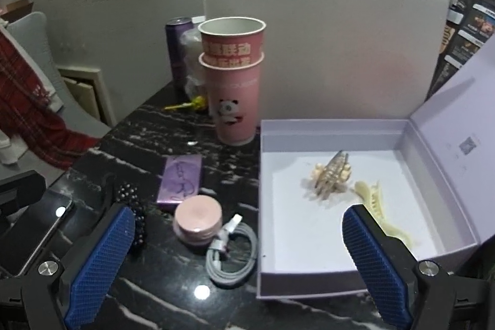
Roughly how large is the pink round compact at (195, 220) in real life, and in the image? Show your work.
Real size ≈ 5.2 cm
Edge pixels: (173, 220), (222, 220)
Size in the image = 222 - 173 = 49 px
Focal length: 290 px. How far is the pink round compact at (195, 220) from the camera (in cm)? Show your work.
Distance from the camera = focal length * real size / size in the image = 290 * 5.2 / 49 = 30.8 cm
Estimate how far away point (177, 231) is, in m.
0.31
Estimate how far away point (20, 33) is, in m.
0.76
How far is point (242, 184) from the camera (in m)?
0.38
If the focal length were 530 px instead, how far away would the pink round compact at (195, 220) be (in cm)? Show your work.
Distance from the camera = focal length * real size / size in the image = 530 * 5.2 / 49 = 56.2 cm
